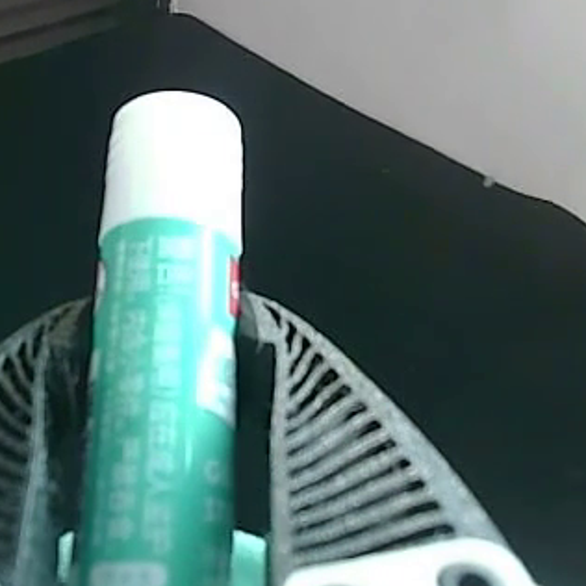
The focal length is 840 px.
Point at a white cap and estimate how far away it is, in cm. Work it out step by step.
Position in the image: (173, 162)
Opposite edges: (108, 162), (241, 171)
Span in pixels = √((241 − 108)² + (171 − 162)²) = 133 px
Real span ≈ 2.2 cm
Depth = focal length × real span / span in pixels = 840 × 2.2 / 133 = 13.9 cm
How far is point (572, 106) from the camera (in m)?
0.477
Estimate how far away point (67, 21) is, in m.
0.766
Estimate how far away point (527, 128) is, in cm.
51.3
